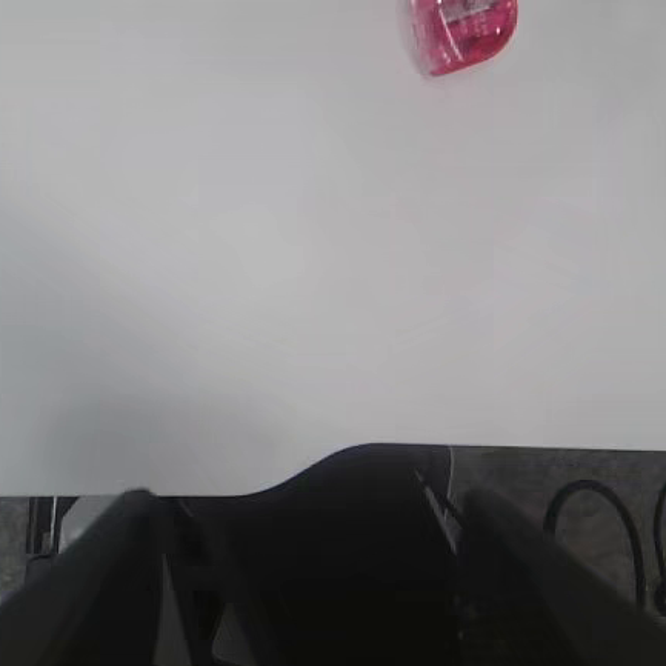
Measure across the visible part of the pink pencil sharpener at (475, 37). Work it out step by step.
True span: about 3.6 cm
Endpoints: (416, 37), (509, 37)
Span in pixels = 509 - 416 = 93 px
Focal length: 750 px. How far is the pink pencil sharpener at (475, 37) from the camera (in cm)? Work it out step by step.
Depth = focal length * true span / span in pixels = 750 * 3.6 / 93 = 29.0 cm
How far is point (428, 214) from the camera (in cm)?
32.0
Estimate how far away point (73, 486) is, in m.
0.293
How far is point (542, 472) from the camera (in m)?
1.249
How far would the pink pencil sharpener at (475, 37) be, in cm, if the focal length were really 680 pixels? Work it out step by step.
Depth = focal length * true span / span in pixels = 680 * 3.6 / 93 = 26.3 cm
